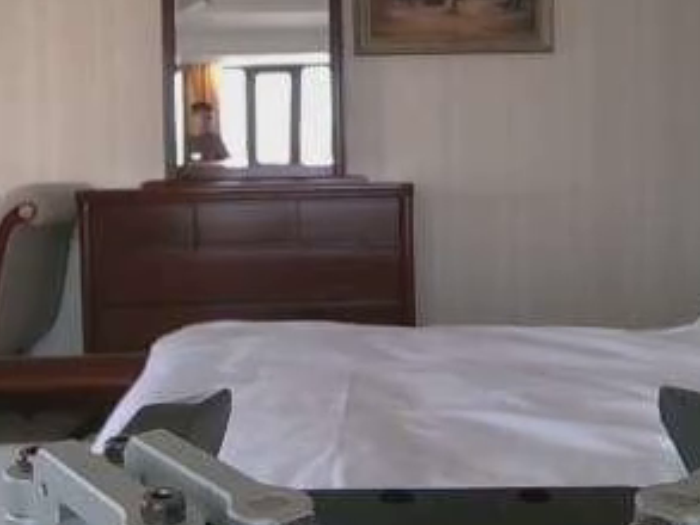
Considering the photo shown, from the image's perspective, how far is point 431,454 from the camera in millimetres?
1053

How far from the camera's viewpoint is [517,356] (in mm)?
1487

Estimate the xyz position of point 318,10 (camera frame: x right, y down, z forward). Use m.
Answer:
(-0.118, -0.986, 3.629)

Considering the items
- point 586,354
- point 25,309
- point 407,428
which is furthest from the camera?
point 25,309

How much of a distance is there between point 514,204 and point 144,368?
2279mm

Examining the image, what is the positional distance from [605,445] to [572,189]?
2808 millimetres

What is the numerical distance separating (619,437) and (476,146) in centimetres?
274.5

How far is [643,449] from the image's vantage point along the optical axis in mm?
1033

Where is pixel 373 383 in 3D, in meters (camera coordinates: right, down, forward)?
(0.036, 0.169, 1.351)

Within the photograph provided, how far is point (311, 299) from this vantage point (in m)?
3.307

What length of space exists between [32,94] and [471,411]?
9.709 ft

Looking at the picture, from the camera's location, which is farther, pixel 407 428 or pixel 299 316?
pixel 299 316

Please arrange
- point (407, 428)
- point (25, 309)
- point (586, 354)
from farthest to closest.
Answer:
point (25, 309), point (586, 354), point (407, 428)

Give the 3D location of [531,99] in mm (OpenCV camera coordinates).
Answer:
(732, -659, 3717)

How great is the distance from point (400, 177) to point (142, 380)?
7.552 feet

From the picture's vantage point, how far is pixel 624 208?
3.764m

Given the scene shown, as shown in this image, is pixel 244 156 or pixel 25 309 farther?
pixel 244 156

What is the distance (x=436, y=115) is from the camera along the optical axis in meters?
3.717

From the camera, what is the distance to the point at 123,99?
3.687 meters

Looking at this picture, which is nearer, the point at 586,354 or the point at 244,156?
the point at 586,354

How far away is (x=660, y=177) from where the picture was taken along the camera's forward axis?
3754 millimetres

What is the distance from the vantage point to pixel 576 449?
1.047 meters

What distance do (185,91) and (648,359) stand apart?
2.564 metres
